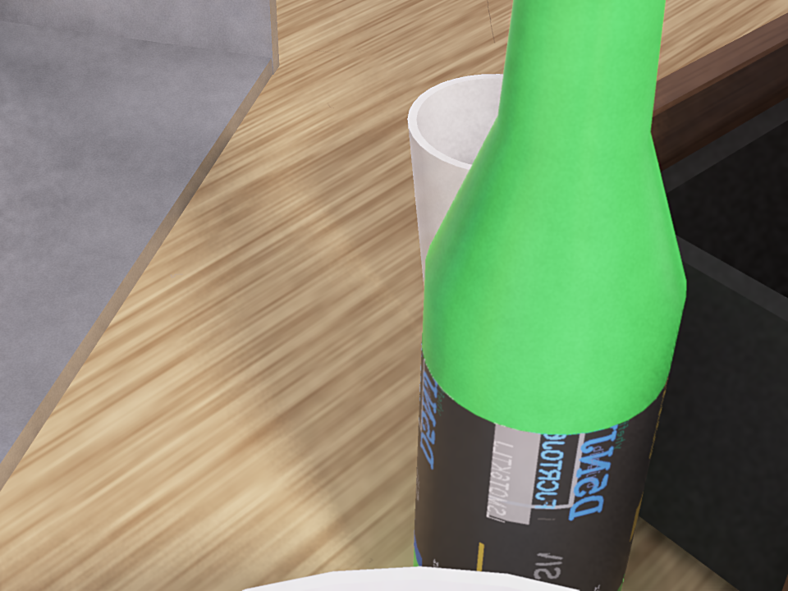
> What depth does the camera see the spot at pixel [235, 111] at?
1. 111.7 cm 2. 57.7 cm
2. 57.7 cm
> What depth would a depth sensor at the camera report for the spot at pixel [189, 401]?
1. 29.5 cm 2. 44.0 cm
2. 44.0 cm
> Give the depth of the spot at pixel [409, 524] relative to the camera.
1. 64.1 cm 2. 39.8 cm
2. 39.8 cm
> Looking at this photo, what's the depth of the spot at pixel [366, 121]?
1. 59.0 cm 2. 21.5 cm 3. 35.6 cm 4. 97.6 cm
1. 59.0 cm
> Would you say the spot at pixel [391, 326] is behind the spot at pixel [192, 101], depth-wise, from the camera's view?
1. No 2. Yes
1. No
